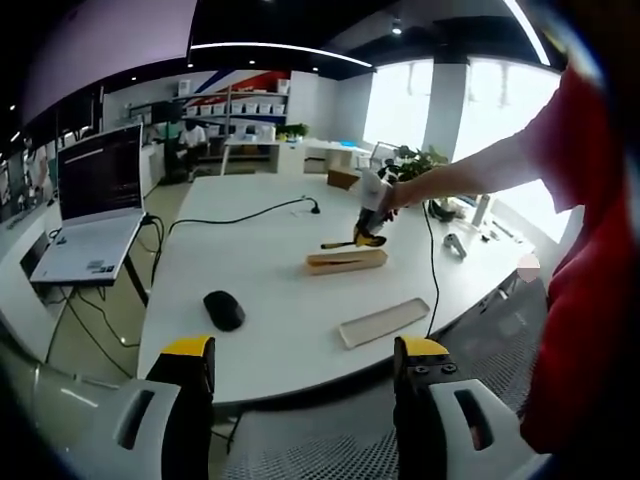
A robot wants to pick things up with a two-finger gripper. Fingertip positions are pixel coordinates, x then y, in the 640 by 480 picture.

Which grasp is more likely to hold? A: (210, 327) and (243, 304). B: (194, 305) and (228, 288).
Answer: A

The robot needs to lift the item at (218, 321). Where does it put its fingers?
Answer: [[206, 322], [240, 302]]

